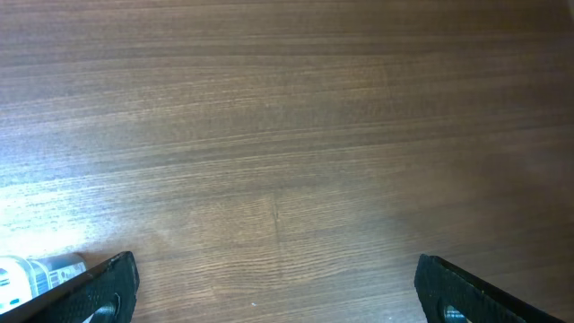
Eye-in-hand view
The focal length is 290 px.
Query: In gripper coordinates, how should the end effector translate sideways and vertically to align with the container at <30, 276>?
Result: Left: 20.2 centimeters, down: 10.8 centimeters
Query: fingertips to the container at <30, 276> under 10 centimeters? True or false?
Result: False
